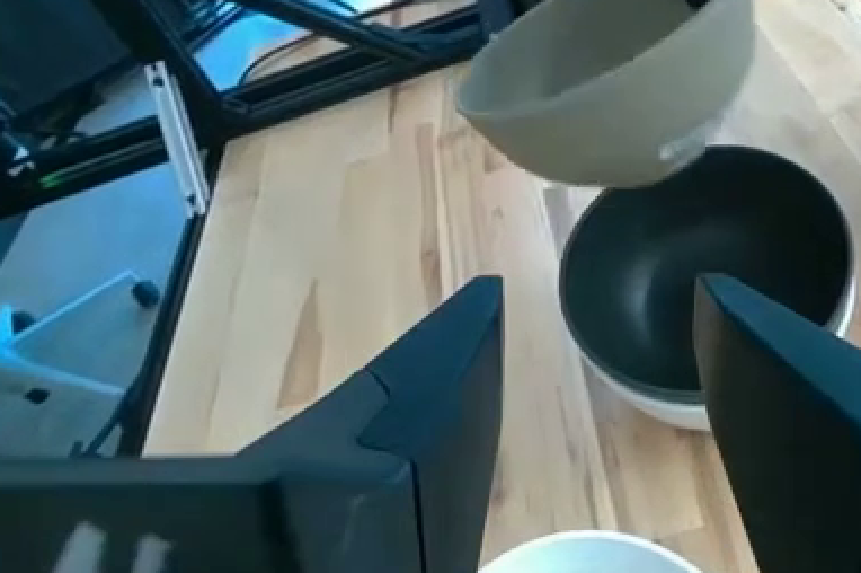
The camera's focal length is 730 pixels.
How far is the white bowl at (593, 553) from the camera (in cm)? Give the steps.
Actual span ≈ 7.9 cm
Opposite edges: (496, 557), (681, 557)
Span in the image = 681 - 496 = 185 px
Distance from the camera = focal length · actual span / span in the image = 730 · 7.9 / 185 = 31.2 cm
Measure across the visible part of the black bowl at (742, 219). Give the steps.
Actual span ≈ 14.6 cm
Opposite edges: (576, 338), (833, 197)
Span in the image = √((833 - 576)² + (338 - 197)²) = 293 px
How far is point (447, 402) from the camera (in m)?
0.068
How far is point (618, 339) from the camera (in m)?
0.391
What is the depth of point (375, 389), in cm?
7.0
